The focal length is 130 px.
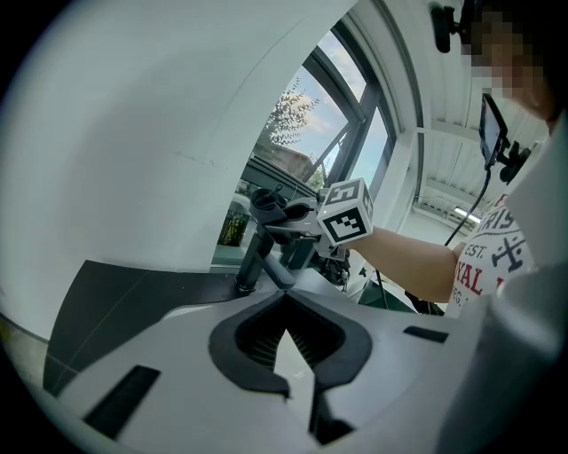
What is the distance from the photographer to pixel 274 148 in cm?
65.3

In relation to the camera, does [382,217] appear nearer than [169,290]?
No

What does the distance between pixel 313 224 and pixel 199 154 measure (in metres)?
0.273

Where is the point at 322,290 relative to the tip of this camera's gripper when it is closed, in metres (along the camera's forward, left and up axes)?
(0.405, -0.150, -0.215)

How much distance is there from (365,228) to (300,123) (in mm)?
783

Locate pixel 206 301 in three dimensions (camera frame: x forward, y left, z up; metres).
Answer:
(0.247, 0.171, -0.167)

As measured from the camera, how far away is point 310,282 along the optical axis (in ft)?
1.761

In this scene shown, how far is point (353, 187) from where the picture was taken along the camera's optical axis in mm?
185

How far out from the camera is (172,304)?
197 millimetres

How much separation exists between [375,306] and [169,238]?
1797 mm

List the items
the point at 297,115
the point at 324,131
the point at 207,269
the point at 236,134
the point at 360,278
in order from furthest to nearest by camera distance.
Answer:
1. the point at 360,278
2. the point at 324,131
3. the point at 297,115
4. the point at 207,269
5. the point at 236,134

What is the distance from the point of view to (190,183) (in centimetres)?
24.7

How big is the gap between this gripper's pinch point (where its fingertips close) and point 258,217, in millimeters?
170

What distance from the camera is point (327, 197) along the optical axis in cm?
21.1

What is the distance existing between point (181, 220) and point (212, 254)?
0.128 metres

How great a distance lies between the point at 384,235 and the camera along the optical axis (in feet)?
0.709

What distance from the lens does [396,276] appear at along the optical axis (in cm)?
20.2

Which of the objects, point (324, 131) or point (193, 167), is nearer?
point (193, 167)

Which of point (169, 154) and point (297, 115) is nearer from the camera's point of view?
point (169, 154)

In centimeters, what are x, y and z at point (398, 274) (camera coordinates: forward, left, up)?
(19.7, -21.3, -9.1)

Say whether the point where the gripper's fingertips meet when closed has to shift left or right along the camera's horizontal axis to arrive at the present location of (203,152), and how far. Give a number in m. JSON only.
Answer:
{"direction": "left", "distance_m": 0.178}

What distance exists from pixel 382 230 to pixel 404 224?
3.998m

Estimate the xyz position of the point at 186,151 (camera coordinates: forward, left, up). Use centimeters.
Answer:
(21.8, 19.9, 15.3)

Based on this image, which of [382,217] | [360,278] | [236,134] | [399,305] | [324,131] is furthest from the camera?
[360,278]

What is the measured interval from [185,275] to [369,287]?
5.588 ft

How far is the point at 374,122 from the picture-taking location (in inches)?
42.38

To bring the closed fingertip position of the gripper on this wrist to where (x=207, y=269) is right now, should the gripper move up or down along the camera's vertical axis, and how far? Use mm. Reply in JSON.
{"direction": "down", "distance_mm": 72}
